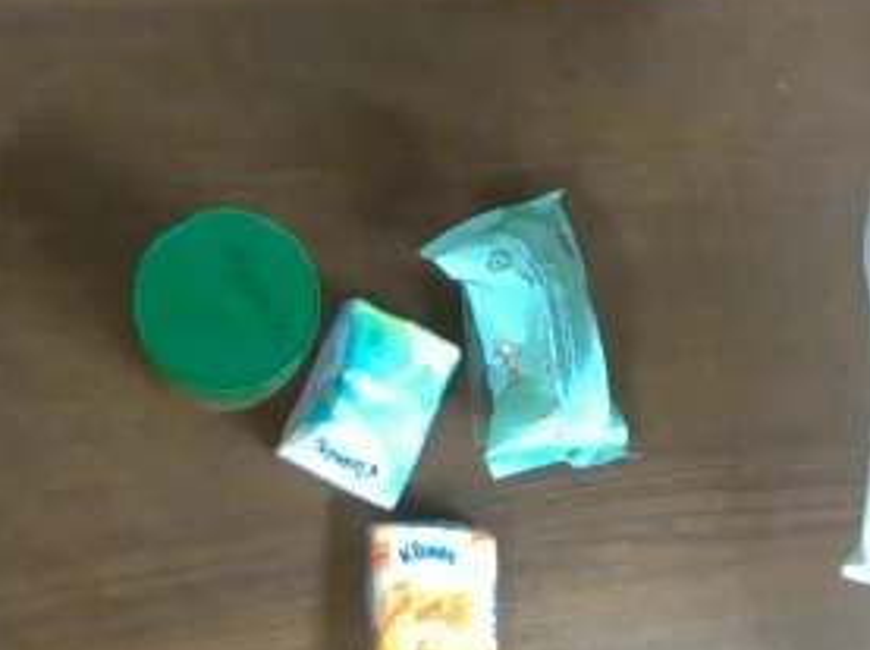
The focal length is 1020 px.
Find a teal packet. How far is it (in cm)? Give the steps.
Pixel: (507, 252)
Opposite edges: (488, 213), (565, 462)
Apparent size = √((565 − 488)² + (462 − 213)²) = 261 px
Real size ≈ 11.0 cm
Depth = focal length × real size ÷ apparent size = 1020 × 11.0 ÷ 261 = 43.0 cm
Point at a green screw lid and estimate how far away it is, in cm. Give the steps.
Pixel: (227, 293)
Opposite edges: (186, 220), (271, 391)
Apparent size = √((271 − 186)² + (391 − 220)²) = 191 px
Real size ≈ 6.8 cm
Depth = focal length × real size ÷ apparent size = 1020 × 6.8 ÷ 191 = 36.3 cm
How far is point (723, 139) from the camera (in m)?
0.51
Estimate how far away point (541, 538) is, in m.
0.46
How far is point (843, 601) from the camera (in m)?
0.48
